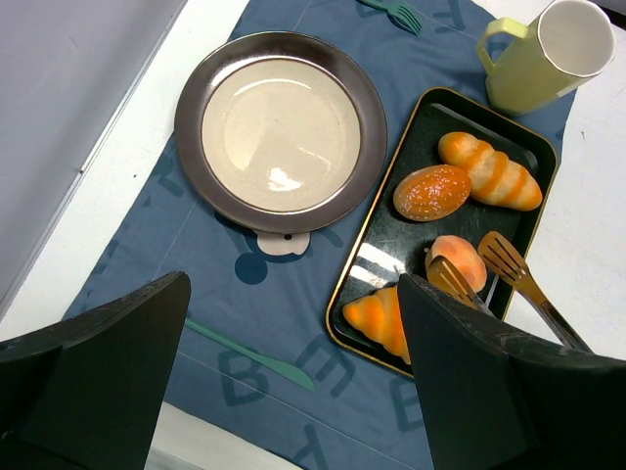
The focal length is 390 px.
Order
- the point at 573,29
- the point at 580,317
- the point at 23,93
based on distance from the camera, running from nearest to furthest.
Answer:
the point at 23,93, the point at 573,29, the point at 580,317

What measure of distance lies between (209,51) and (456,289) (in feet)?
1.218

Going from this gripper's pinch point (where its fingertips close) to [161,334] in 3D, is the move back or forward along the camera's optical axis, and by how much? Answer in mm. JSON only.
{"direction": "back", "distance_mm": 24}

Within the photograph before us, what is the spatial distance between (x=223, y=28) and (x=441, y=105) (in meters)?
0.272

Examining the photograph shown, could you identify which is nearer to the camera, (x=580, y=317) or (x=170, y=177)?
(x=170, y=177)

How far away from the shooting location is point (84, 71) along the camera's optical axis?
383mm

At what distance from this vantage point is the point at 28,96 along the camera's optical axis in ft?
1.098

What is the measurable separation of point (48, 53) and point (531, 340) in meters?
0.416

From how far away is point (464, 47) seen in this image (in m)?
0.471

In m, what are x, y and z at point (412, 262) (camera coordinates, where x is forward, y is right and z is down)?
(0.428, 0.119, 0.027)

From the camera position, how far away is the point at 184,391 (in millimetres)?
384

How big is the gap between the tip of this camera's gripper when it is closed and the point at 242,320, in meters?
0.265

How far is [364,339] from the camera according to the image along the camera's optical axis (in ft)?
1.331

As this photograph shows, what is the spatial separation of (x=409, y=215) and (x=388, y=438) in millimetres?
236

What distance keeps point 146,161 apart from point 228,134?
9.3 cm

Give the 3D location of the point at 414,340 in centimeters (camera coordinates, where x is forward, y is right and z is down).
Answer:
(12.9, 3.7, 3.4)

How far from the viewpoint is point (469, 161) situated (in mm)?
419

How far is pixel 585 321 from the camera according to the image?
1.474ft

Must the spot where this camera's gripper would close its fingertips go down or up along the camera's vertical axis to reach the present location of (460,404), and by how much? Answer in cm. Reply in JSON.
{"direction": "down", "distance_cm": 2.2}

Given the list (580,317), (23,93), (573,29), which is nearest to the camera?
(23,93)

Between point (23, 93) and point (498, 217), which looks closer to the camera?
point (23, 93)

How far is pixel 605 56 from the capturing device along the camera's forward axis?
14.60 inches

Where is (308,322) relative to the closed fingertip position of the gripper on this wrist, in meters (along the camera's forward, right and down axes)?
(0.254, 0.008, 0.071)

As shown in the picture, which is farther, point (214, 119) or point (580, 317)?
point (580, 317)

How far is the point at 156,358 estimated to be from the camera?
12.1cm

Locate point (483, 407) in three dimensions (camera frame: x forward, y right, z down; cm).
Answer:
(7.7, 3.6, 3.4)

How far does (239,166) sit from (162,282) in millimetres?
293
